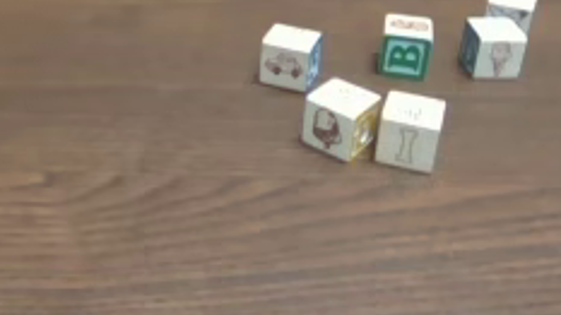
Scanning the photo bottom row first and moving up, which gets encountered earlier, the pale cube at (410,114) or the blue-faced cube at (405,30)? the pale cube
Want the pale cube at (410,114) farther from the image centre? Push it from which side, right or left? left
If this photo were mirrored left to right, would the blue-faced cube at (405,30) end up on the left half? yes
